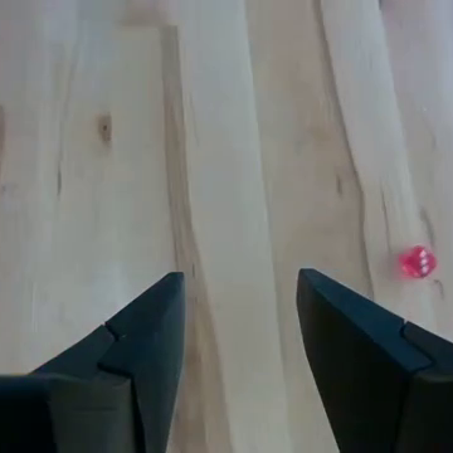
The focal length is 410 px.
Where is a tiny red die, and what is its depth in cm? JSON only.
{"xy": [418, 263], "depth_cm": 22.5}
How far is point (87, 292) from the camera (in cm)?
22.9
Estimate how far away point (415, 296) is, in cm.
23.0
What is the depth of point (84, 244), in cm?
23.4
